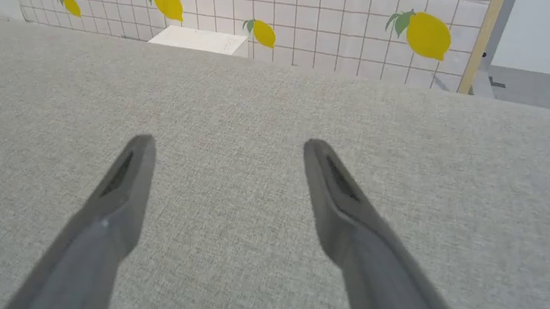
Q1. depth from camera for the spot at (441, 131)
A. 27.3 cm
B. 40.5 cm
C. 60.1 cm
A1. A

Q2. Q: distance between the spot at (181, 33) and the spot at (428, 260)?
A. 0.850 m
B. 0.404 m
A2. A

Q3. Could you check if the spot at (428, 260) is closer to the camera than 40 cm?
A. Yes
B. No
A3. A

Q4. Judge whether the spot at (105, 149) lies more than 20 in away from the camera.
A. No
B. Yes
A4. A

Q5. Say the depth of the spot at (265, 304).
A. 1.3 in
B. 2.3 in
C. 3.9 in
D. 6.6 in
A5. D

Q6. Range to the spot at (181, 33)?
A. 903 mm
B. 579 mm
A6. A

